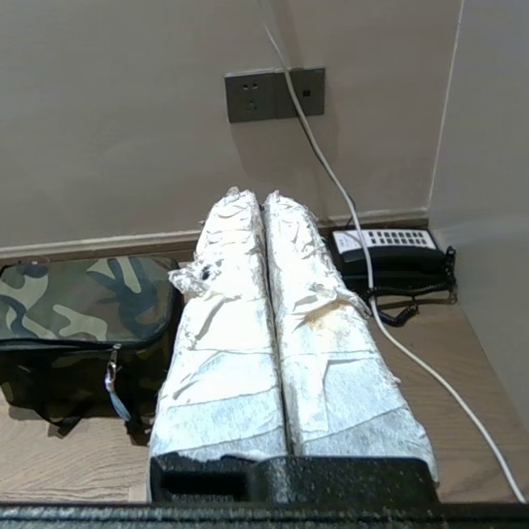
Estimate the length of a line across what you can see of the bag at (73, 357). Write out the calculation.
Actual size ≈ 27.9 cm
Edge pixels: (70, 429), (79, 260)
Size in pixels = √((79 − 70)² + (429 − 260)²) = 169 px
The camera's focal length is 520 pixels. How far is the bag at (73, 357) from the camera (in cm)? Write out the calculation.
Depth = focal length × actual size ÷ size in pixels = 520 × 27.9 ÷ 169 = 85.8 cm
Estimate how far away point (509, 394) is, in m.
0.81
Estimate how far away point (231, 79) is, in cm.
90.0
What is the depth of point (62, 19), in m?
0.83
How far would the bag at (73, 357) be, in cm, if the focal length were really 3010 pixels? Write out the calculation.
Depth = focal length × actual size ÷ size in pixels = 3010 × 27.9 ÷ 169 = 496.9 cm
